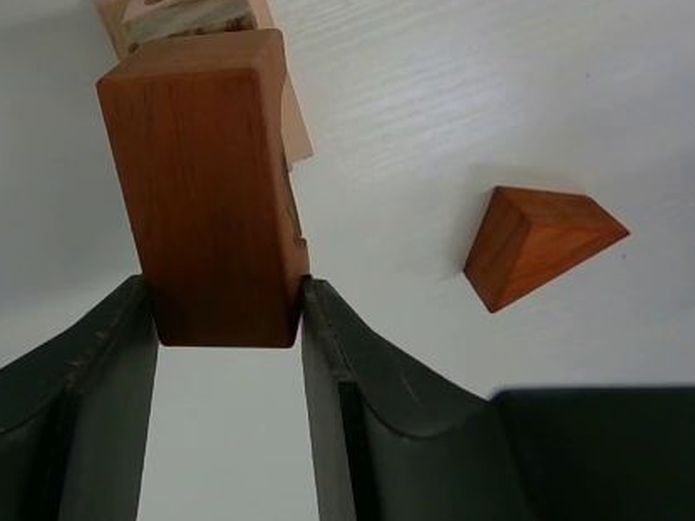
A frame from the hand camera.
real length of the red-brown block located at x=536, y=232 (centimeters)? approx. 5.5 centimeters
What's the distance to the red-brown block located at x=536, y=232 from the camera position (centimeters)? approx. 23.4 centimeters
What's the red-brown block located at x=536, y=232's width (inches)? approx. 1.4 inches
